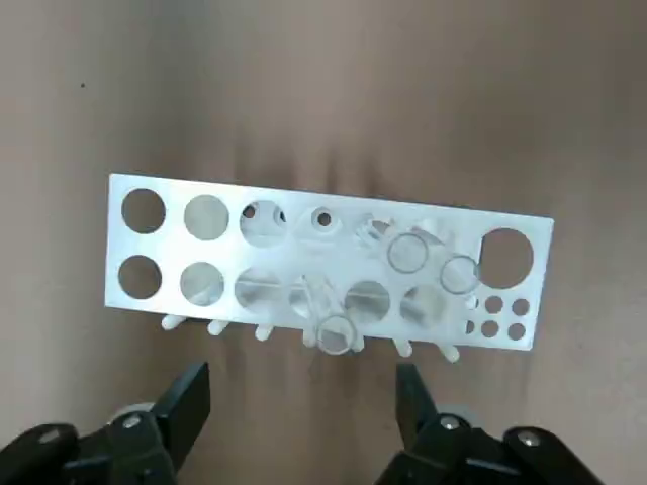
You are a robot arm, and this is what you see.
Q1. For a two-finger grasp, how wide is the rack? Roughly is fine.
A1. Approx. 8 centimeters.

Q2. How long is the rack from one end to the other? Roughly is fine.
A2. Approx. 22 centimeters.

